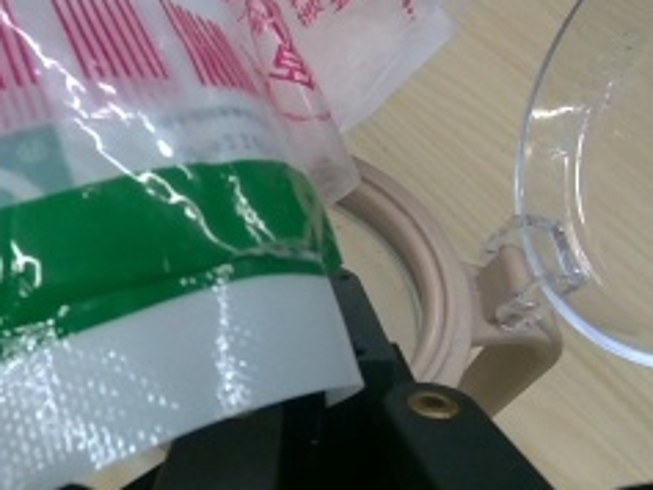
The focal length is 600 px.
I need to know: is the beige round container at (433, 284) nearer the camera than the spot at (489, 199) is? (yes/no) yes
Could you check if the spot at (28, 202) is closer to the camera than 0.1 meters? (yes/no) yes
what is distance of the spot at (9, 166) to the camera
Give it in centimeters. 6.6 centimeters, roughly.
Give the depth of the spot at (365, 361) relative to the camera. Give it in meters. Maybe 0.085 meters.
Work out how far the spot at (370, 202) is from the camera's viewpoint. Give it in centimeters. Somewhere near 14.3 centimeters.
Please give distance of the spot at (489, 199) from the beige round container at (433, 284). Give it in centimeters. Looks like 16.9 centimeters.
